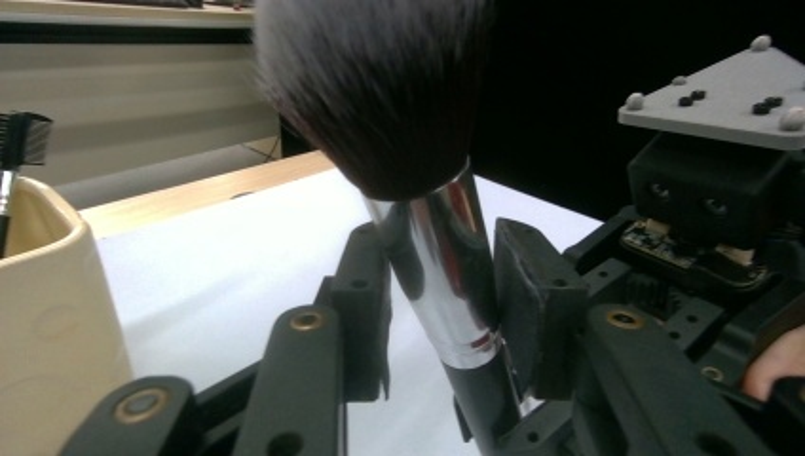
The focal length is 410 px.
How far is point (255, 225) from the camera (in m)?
0.385
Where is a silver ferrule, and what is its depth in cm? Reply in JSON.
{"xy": [431, 230], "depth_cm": 7.6}
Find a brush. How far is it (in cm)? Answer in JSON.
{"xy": [23, 126], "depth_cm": 18.6}
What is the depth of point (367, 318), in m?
0.075
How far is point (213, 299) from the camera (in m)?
0.292
